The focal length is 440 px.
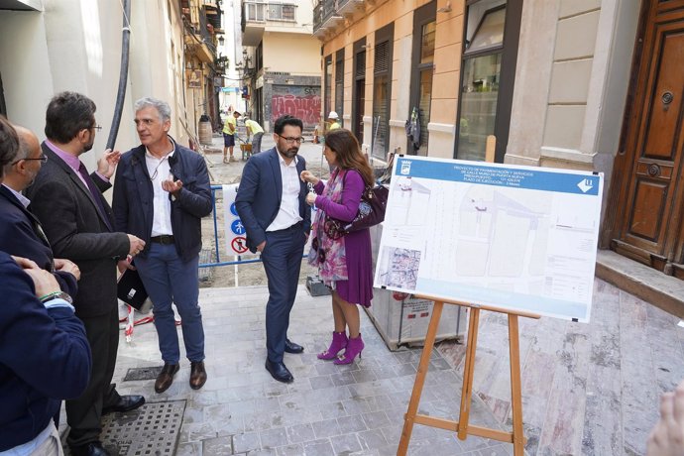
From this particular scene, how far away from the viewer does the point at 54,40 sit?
3.75 m

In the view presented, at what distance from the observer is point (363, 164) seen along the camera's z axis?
312 centimetres

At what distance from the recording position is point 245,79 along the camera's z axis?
45.7 metres

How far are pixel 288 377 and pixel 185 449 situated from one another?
0.86m

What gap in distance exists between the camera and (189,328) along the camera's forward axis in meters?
3.10

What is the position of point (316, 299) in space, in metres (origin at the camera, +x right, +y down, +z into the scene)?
(-0.27, 0.76, 4.63)

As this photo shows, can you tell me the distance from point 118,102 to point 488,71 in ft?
19.2

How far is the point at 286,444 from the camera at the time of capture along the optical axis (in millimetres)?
2596

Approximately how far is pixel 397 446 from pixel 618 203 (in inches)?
160

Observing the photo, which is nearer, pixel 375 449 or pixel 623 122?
pixel 375 449

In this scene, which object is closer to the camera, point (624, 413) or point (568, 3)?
point (624, 413)

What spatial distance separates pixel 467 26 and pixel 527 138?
3179mm

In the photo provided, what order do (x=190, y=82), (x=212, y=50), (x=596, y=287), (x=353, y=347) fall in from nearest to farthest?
(x=353, y=347), (x=596, y=287), (x=190, y=82), (x=212, y=50)

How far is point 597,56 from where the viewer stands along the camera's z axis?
484cm

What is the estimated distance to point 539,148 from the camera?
5824mm

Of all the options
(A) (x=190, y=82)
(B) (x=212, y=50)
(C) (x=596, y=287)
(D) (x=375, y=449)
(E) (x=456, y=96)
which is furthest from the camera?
(B) (x=212, y=50)

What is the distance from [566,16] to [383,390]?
5.00 m

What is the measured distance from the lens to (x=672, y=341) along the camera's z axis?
3.61 metres

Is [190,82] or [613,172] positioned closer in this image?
[613,172]

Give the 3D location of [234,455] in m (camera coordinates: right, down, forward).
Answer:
(-0.62, 1.30, 2.51)

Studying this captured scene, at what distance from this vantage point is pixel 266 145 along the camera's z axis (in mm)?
22688

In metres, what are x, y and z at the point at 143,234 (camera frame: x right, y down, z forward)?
(-1.27, 0.04, 2.79)

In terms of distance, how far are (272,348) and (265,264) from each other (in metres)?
0.63
